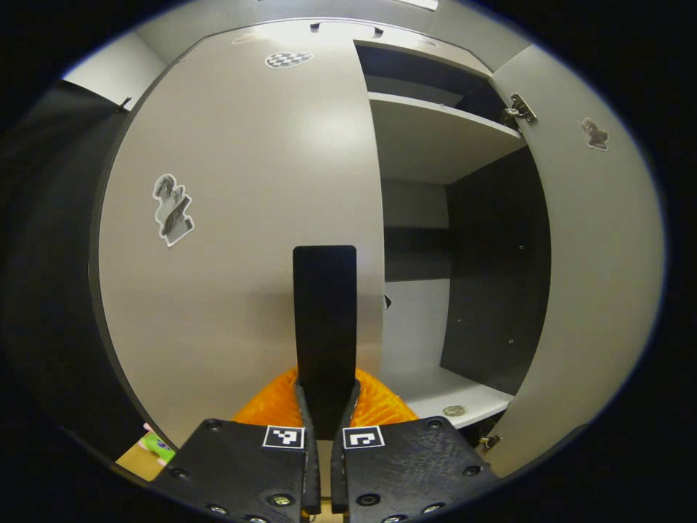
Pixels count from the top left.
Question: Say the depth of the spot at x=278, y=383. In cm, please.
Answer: Approximately 10.7cm.

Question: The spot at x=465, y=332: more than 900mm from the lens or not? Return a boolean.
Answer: false

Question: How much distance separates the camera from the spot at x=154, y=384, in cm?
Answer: 12.9cm.

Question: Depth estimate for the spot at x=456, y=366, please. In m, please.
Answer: The depth is 0.414m.

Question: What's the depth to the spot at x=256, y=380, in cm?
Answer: Approximately 14.7cm.

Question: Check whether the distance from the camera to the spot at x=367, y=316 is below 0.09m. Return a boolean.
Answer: false

